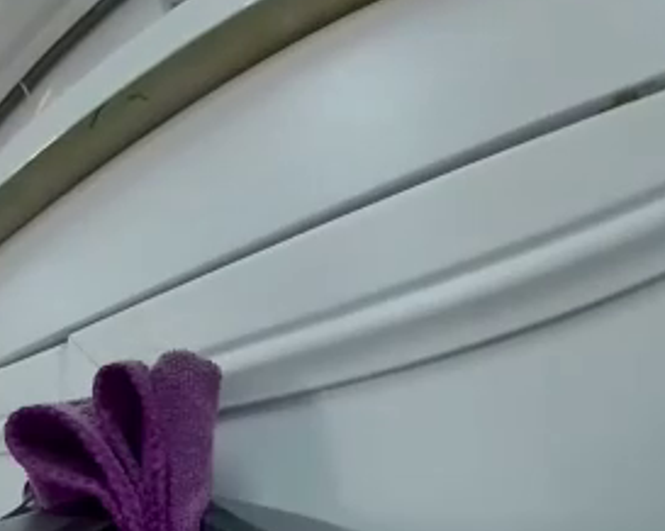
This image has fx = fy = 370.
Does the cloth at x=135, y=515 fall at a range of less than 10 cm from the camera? yes
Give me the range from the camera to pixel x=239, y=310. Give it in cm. 11.6 cm
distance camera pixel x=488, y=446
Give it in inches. 3.6 in
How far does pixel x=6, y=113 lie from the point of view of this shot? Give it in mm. 1606 mm
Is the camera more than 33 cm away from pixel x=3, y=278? no
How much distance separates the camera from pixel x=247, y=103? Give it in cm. 15.3 cm
